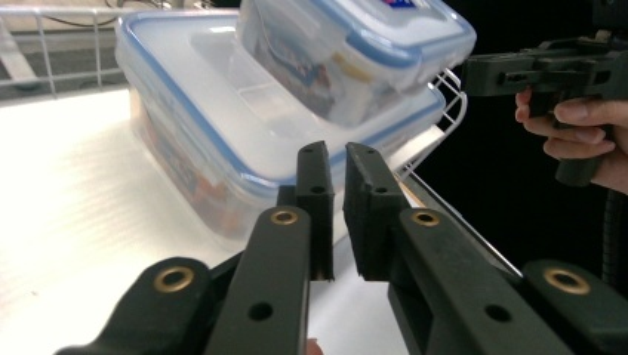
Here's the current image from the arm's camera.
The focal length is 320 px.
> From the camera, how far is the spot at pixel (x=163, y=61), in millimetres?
144 mm
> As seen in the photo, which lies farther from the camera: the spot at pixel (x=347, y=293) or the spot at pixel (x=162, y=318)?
The spot at pixel (x=347, y=293)
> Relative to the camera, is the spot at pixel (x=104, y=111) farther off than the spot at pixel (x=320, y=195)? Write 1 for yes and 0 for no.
1
